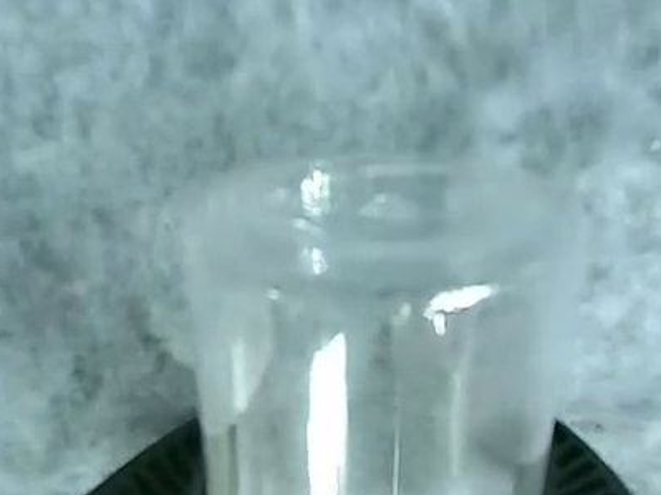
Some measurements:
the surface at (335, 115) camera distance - 3.8 inches
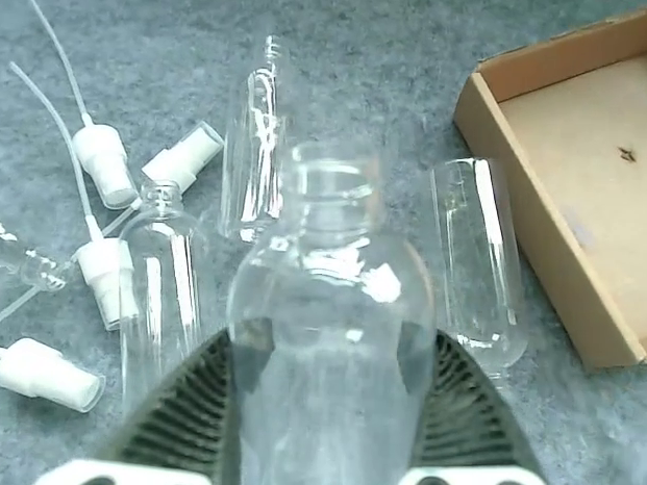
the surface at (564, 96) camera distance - 10.9 inches
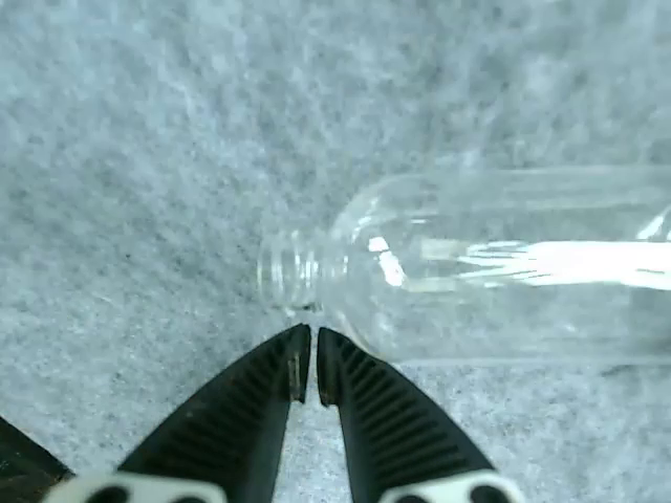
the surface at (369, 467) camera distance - 3.4 inches
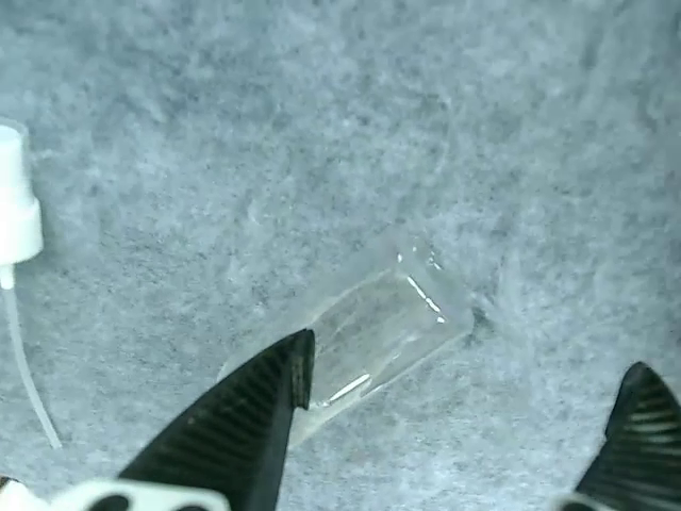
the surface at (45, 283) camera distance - 6.8 inches
